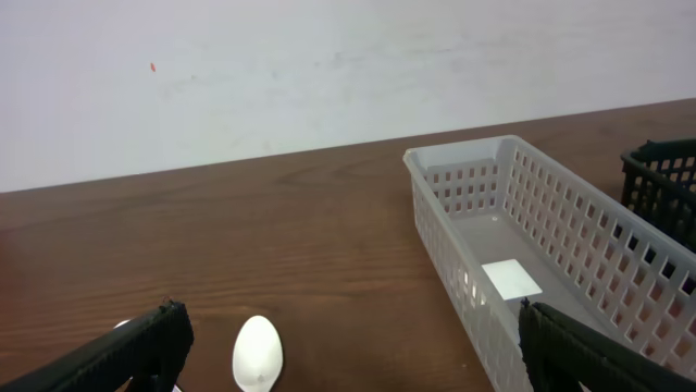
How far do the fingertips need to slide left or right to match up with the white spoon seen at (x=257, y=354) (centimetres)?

left by 7 cm

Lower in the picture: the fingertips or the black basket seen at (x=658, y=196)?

the fingertips

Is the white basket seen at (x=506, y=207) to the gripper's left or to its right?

right

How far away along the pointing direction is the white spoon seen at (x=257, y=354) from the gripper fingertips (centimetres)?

approx. 12 cm

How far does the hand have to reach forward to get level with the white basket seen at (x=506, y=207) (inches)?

approx. 11 in

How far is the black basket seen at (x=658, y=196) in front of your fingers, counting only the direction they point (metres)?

approx. 0.22 m

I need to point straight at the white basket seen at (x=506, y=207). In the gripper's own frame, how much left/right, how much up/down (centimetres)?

right by 18 cm and down by 12 cm

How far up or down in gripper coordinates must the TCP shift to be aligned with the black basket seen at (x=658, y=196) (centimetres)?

down by 7 cm

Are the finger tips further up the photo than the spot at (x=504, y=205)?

no

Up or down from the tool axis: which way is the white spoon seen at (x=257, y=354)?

down

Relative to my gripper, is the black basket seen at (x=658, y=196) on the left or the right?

right

